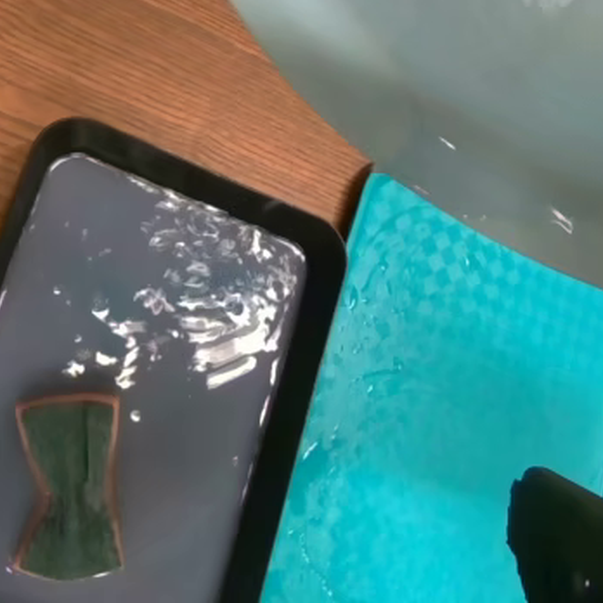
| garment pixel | not found |
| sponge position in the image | 68,489 |
